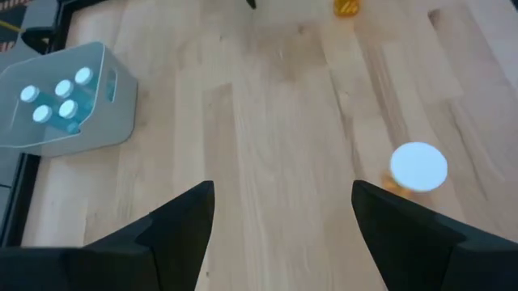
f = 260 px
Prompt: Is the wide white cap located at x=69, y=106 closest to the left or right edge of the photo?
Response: left

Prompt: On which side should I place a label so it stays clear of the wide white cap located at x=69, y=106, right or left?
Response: right

